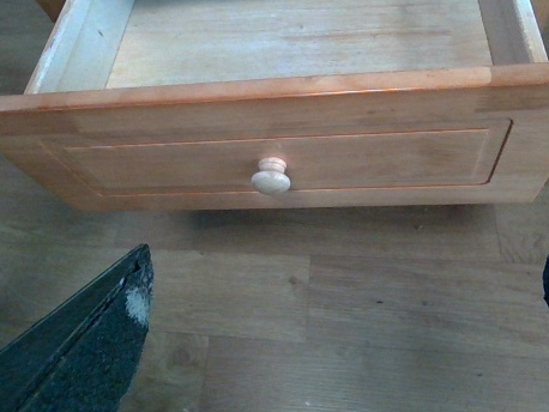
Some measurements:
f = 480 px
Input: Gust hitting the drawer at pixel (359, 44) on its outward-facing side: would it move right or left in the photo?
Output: left
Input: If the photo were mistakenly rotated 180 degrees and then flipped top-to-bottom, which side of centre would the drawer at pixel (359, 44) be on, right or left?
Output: left
